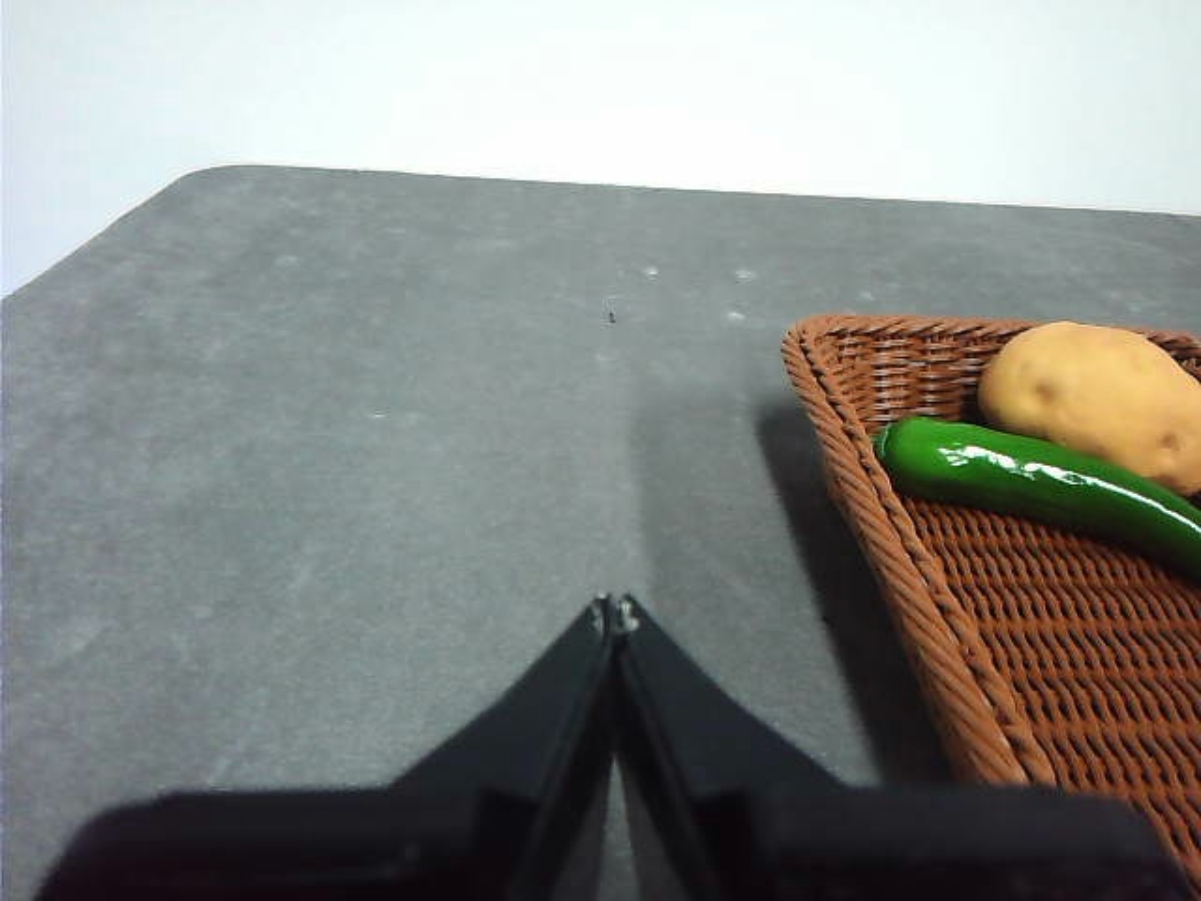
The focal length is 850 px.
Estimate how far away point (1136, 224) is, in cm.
72.7
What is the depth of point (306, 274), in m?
0.528
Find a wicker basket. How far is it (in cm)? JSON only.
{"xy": [1053, 646], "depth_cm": 28.2}
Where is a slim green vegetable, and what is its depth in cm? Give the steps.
Position in the image: (935, 460)
Opposite edges: (1035, 516), (1056, 446)
Size in the image = √((1056 − 1035)² + (516 − 446)²) = 73 px
Real size ≈ 2.8 cm
Distance from the camera = focal length × real size / size in the image = 850 × 2.8 / 73 = 32.6 cm
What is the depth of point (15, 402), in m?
0.387
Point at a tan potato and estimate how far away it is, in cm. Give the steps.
Position in the image: (1094, 389)
Opposite edges: (1084, 450), (1126, 332)
Size in the image = √((1126 − 1084)² + (450 − 332)²) = 125 px
Real size ≈ 5.2 cm
Distance from the camera = focal length × real size / size in the image = 850 × 5.2 / 125 = 35.4 cm
